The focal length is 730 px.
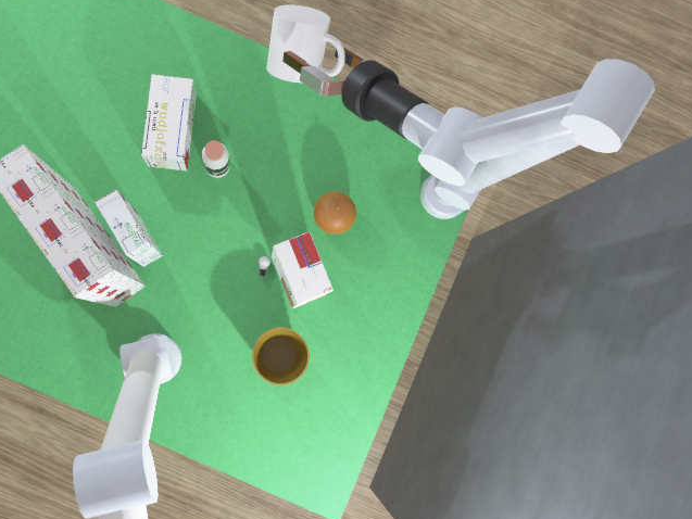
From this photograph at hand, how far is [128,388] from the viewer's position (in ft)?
2.958

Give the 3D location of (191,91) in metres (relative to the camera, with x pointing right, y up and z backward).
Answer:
(-0.252, 0.275, -1.176)

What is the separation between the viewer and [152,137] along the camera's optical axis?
1155mm

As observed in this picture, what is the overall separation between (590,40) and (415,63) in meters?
0.511

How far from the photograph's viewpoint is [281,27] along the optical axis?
102.2 centimetres

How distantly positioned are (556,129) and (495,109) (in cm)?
134.0

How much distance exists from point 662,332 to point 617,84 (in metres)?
0.315

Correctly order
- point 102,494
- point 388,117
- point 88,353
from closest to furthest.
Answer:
point 102,494, point 388,117, point 88,353

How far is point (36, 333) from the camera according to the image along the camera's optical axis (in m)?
1.172

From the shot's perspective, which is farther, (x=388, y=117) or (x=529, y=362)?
(x=529, y=362)

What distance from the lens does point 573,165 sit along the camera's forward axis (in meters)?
2.071

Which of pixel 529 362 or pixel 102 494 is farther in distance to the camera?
pixel 529 362

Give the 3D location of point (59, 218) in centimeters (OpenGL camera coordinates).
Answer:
(-37.2, 5.3, -92.2)

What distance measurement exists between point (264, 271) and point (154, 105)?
1.069ft

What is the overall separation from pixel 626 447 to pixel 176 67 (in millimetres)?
915

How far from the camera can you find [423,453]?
1.577 m

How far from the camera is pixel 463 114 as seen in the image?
2.792 feet

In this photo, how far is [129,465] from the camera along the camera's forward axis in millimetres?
688

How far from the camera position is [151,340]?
107.7 cm

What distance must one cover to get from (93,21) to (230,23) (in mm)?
798

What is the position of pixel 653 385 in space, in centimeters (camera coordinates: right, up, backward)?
(34.5, -14.2, -84.3)

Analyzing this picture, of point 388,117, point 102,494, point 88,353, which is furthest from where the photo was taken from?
point 88,353
